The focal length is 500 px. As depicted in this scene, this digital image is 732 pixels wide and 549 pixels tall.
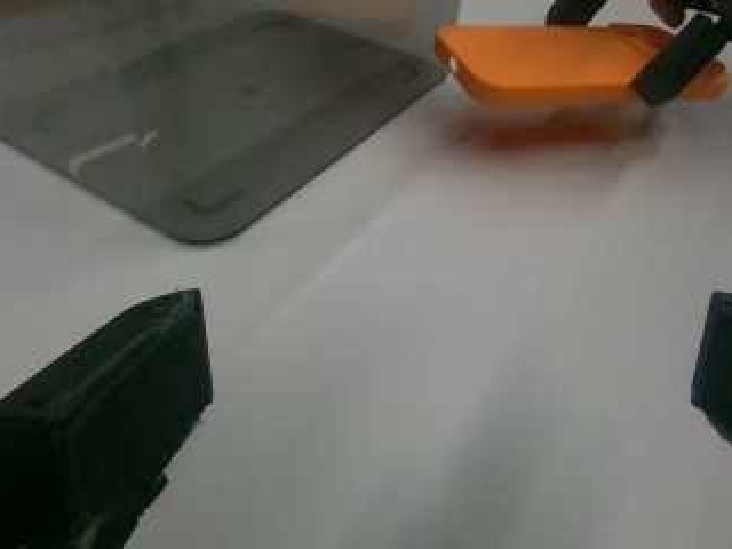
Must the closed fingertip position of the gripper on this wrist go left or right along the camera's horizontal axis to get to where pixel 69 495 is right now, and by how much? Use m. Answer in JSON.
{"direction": "left", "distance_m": 0.052}

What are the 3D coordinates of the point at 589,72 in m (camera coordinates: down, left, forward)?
(-0.101, -0.111, 0.237)

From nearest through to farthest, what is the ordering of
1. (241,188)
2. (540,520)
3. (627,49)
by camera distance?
(540,520), (241,188), (627,49)

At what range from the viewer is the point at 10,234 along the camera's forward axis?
218 millimetres

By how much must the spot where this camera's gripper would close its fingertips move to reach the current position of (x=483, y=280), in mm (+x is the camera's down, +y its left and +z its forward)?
(-5, -32, 97)

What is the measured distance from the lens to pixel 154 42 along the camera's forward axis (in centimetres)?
15.3

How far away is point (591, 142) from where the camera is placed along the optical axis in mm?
287

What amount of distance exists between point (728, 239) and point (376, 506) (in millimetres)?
217

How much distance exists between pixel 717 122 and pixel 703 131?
2.0 cm

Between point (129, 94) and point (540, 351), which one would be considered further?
point (540, 351)

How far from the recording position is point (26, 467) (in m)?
0.057

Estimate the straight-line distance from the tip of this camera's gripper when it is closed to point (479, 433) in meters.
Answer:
0.071

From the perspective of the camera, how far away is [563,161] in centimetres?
27.3

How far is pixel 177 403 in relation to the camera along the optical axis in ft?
0.257

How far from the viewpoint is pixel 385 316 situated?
0.639 feet

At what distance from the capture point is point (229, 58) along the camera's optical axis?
0.570ft

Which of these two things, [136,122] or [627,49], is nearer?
[136,122]

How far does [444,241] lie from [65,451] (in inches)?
7.30

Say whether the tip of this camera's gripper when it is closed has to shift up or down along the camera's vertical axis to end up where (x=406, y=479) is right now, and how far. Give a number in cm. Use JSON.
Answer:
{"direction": "down", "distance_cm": 5.6}

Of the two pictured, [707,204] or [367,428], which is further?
[707,204]

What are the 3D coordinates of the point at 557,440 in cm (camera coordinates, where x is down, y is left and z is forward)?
(5.6, -6.5, 16.2)

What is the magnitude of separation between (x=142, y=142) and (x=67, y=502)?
0.476ft

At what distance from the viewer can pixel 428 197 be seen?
0.807ft

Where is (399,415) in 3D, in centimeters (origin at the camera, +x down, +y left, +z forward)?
(4.8, -1.2, 16.8)

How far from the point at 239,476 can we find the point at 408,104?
0.230 m

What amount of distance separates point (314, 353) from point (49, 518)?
0.126m

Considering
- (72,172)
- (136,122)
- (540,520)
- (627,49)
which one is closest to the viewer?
(540,520)
